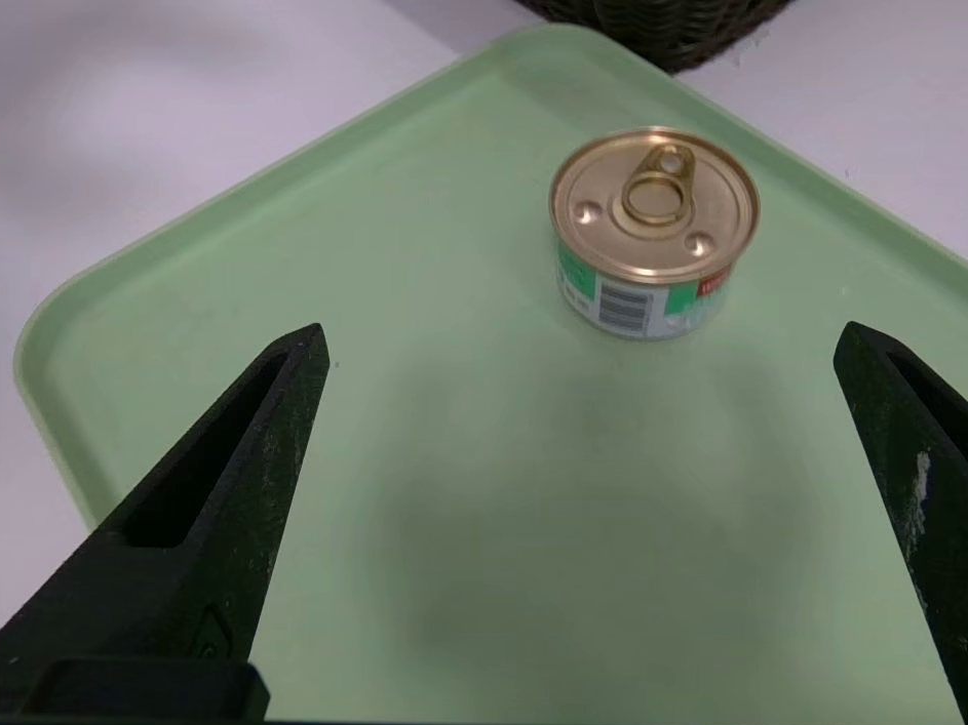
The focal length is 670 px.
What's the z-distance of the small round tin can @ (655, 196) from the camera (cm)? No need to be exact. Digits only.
22
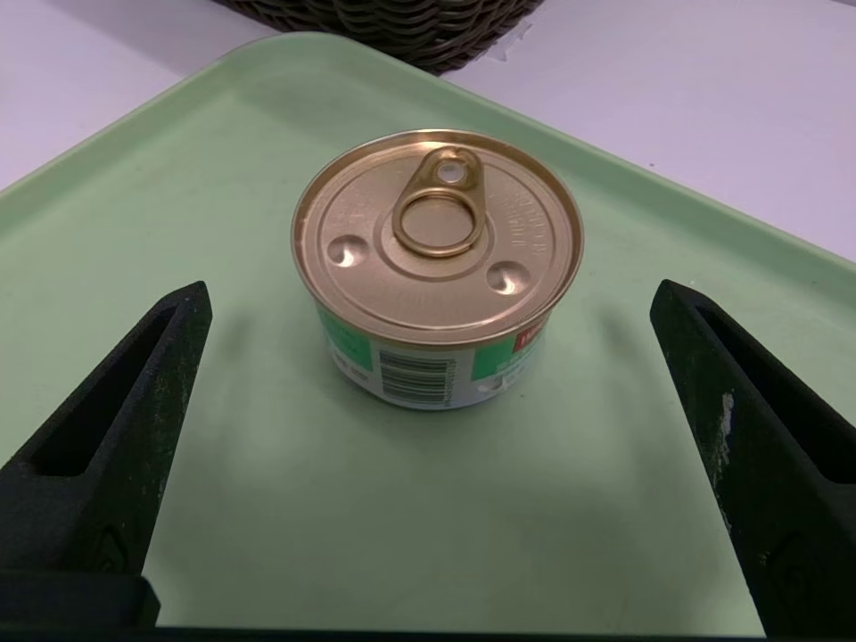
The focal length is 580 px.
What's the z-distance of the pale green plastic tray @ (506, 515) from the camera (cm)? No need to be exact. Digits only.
13
